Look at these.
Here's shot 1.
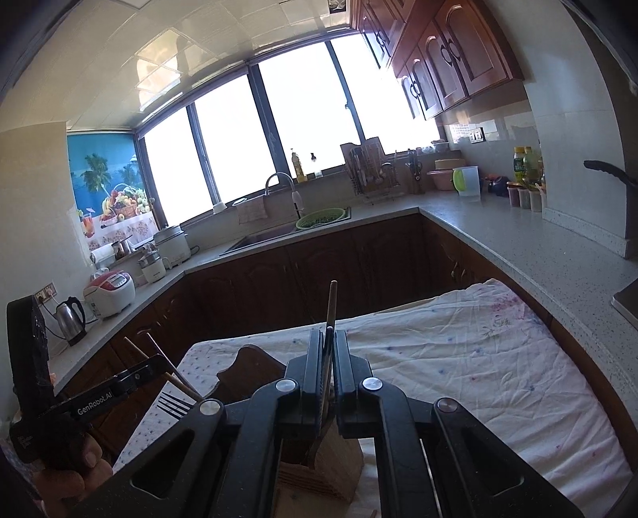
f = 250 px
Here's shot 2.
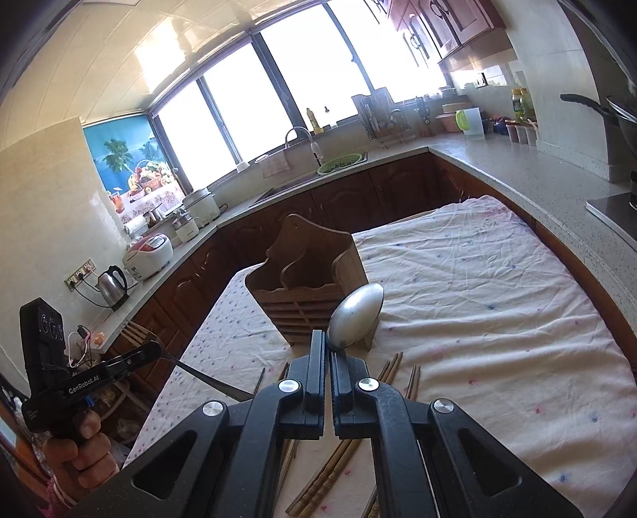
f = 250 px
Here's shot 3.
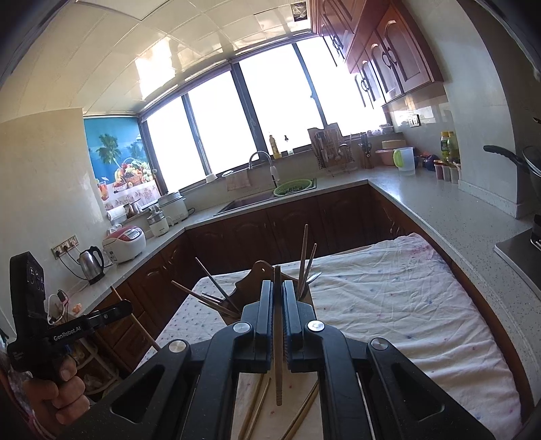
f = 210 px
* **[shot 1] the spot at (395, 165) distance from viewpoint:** 1.39m
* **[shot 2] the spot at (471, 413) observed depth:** 0.18m
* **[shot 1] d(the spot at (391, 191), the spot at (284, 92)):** 1.19m
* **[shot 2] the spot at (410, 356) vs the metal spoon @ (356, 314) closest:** the metal spoon @ (356, 314)
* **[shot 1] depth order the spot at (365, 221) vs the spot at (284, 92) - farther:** the spot at (284, 92)
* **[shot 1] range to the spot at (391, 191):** 1.47m
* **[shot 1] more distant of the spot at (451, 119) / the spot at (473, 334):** the spot at (451, 119)
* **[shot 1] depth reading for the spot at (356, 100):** 1.54m
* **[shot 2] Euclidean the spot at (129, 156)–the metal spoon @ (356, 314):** 2.48m
